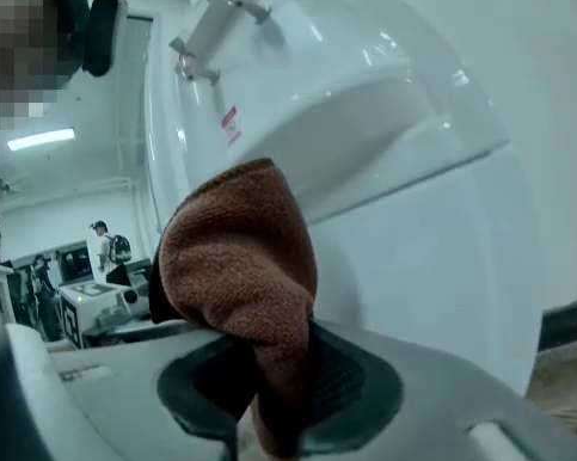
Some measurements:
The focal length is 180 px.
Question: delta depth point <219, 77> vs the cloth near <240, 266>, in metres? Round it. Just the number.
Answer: 0.11

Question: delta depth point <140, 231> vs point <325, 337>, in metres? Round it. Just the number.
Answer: 3.19

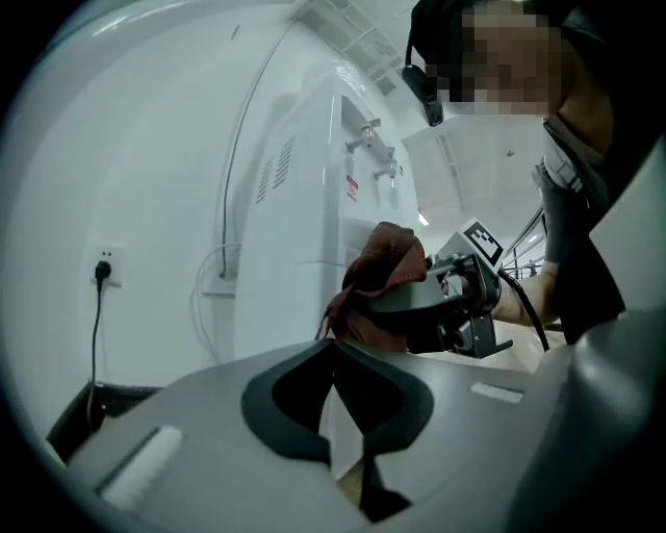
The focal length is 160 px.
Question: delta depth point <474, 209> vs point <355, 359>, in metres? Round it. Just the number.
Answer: 3.95

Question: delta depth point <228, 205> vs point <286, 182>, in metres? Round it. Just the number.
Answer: 0.11

